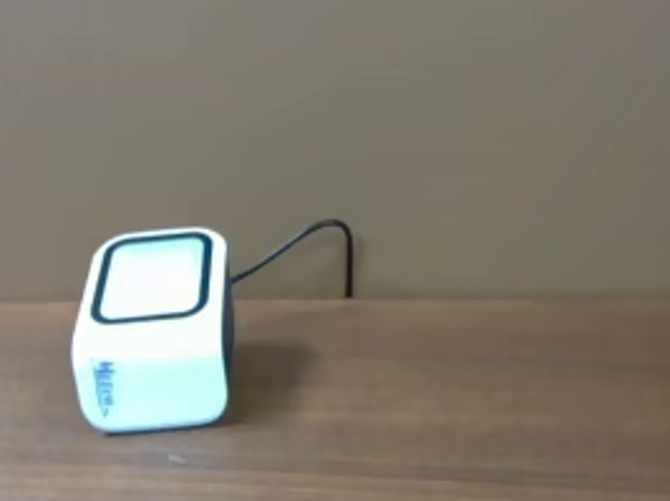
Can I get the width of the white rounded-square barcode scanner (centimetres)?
Approximately 9.2 centimetres.
